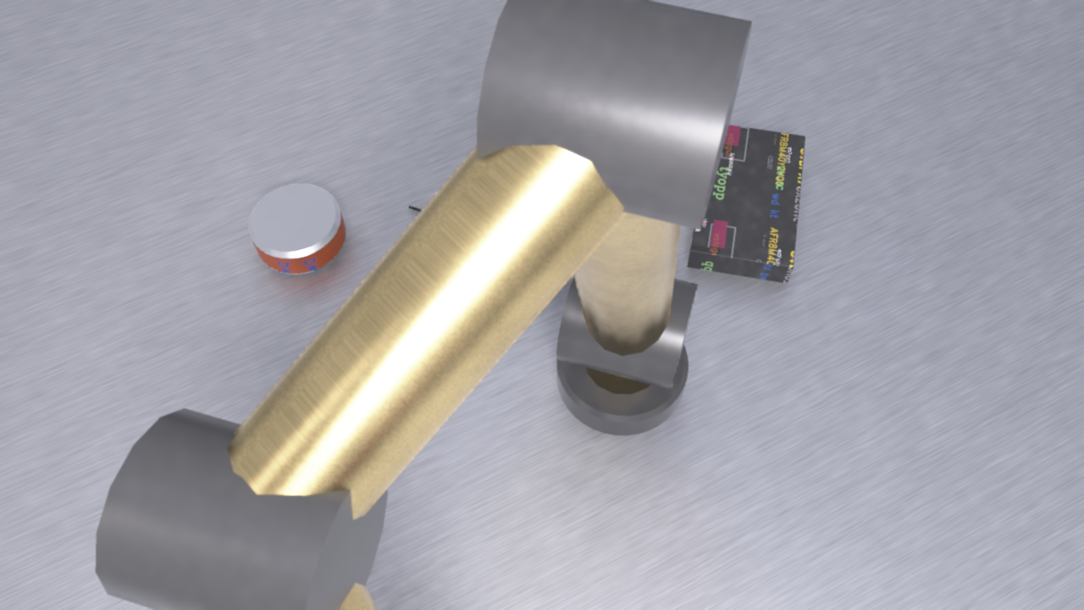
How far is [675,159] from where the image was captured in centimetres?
36.7

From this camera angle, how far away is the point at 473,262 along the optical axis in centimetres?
38.3

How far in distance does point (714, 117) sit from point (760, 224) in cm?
57.0

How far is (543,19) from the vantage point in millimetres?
374

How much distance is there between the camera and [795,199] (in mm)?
926

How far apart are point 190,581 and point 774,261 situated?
2.052 ft

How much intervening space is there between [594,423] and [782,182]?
303 millimetres

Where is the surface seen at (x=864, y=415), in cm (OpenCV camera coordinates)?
(27.4, 9.4, 84.3)

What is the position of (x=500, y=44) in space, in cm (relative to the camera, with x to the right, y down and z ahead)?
(-1.6, -9.8, 37.3)

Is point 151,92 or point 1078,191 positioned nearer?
point 1078,191

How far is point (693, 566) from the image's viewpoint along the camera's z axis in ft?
2.554

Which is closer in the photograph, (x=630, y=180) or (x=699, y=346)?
(x=630, y=180)

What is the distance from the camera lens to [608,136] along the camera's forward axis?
0.370 meters

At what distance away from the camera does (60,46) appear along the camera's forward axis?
1.077 m

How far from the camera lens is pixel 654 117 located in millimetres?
364

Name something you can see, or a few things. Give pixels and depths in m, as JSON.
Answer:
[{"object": "can", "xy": [297, 228], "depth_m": 0.906}]

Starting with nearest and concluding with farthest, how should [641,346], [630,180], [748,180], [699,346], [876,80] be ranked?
[630,180] < [641,346] < [699,346] < [748,180] < [876,80]

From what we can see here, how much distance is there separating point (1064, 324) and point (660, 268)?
0.527 metres
